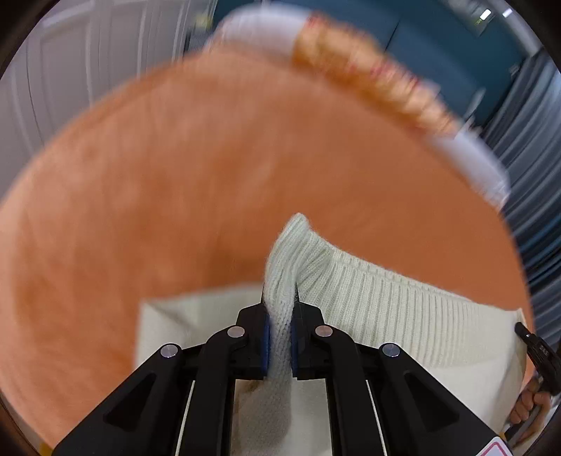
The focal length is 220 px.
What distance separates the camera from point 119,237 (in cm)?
15.8

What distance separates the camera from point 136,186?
0.190m

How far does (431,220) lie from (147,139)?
509 mm

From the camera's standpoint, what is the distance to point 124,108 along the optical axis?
0.811ft

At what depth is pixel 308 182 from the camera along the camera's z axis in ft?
0.927

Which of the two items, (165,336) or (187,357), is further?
(165,336)

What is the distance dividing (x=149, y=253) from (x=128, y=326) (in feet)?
0.217

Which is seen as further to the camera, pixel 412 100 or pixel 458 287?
pixel 412 100

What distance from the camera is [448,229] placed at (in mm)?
379

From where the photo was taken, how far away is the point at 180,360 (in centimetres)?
6.3

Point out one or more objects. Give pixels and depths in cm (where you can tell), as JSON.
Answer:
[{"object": "cream knitted garment", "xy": [368, 298]}, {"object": "orange bed cover", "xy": [175, 175], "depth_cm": 21.6}, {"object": "white pillow", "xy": [259, 27]}, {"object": "orange patterned cushion", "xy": [368, 73], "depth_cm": 58.6}]

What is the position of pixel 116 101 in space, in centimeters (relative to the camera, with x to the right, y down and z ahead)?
(-29.6, -24.4, 24.9)

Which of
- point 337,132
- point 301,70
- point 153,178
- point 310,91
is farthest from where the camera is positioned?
point 301,70

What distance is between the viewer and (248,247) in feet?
0.659

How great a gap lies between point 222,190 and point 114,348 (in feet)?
0.613

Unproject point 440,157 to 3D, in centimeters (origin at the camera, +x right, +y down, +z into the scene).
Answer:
(69.4, -34.7, 71.2)

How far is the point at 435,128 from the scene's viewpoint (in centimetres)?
63.1

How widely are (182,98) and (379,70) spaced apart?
71.5 centimetres
